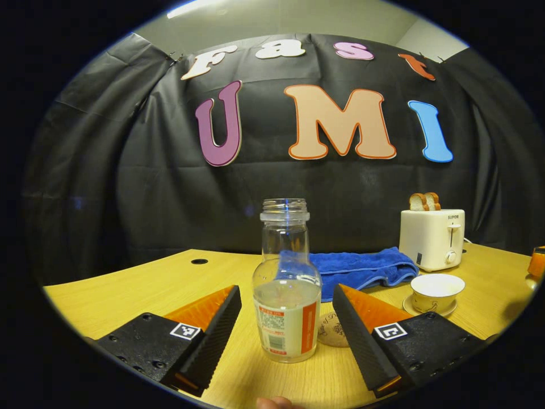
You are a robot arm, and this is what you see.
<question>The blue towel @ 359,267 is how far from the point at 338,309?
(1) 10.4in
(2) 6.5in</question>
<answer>1</answer>
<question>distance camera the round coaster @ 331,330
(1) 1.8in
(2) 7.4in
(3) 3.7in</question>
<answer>2</answer>
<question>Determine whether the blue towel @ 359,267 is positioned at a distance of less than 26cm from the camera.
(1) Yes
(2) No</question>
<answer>2</answer>
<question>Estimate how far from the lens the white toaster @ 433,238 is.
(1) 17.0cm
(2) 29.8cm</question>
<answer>2</answer>
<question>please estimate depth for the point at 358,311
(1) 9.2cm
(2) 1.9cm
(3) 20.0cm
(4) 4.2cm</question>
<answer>1</answer>
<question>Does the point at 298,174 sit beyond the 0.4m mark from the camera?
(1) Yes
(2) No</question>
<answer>1</answer>
